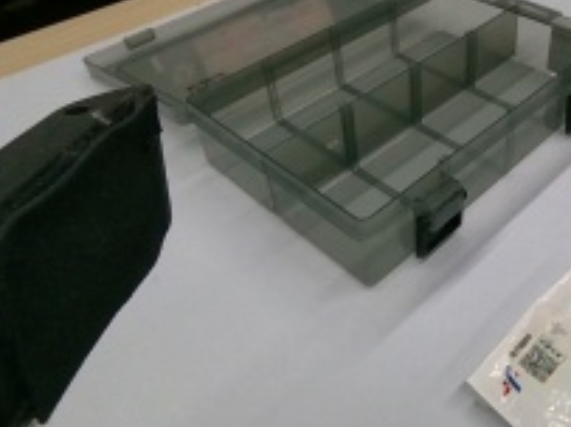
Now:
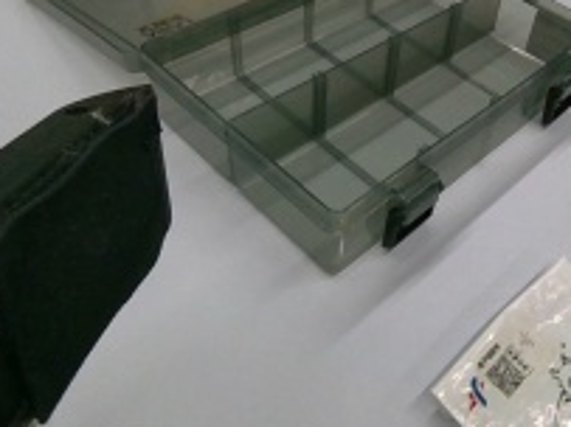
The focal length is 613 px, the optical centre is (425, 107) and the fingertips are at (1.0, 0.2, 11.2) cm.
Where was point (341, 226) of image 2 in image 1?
[370, 233]
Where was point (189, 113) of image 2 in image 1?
[236, 155]
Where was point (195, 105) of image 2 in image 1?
[240, 146]
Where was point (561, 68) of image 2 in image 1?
out of view
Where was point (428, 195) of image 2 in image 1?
[452, 202]
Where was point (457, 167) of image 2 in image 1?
[483, 177]
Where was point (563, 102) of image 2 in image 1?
out of view
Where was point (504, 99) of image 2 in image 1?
[519, 109]
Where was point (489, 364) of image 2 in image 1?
[521, 353]
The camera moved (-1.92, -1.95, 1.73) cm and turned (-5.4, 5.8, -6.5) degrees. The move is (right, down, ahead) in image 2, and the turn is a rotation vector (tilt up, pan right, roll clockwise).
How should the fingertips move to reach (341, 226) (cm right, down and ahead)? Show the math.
Same point in image 1: (370, 233)
Lens distortion: small
Without the rotation = (370, 233) rotated by (5.4, -5.8, 6.5) degrees = (297, 165)
Disparity in y = 165 - 226 = -61 px
Pixels from centre = 165 - 107 = 58 px
Depth = (focal length * move down - pixels from centre * move ahead) / disparity = (613 * (-1.95) - 58 * 1.73) / (-61) = (-1195.35 - 100.34) / (-61) = -1295.69 / (-61) = 21.2 cm
Right of the camera = (x - centre x) * depth / focal length = (341 - 425) * 21.2 / 613 = -2.9 cm
Down from the camera = (y - centre y) * depth / focal length = (226 - 107) * 21.2 / 613 = 4.1 cm
Offset = (right, down, depth) - fingertips = (-2.9, 4.1, 21.2) - (1.0, 0.2, 11.2) = (-3.9, 3.9, 10.0) cm
Is that point where the fingertips would close? no
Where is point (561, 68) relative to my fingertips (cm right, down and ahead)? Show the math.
Same point in image 1: out of view, so can't triangulate
Depth ~ 31.1 cm
Right of the camera = (x - centre x) * depth / focal length = (561 - 425) * 31.1 / 613 = 6.9 cm
Down from the camera = (y - centre y) * depth / focal length = (68 - 107) * 31.1 / 613 = -2.0 cm
Offset = (right, down, depth) - fingertips = (6.9, -2.0, 31.1) - (1.0, 0.2, 11.2) = (5.9, -2.2, 19.9) cm
Is that point where the fingertips would close? no
